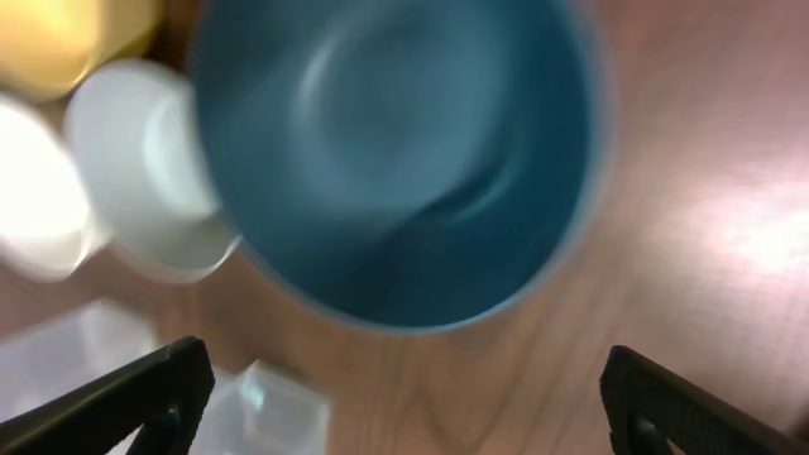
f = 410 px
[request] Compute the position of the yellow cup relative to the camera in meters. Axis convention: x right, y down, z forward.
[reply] (-0.214, -0.121, 0.258)
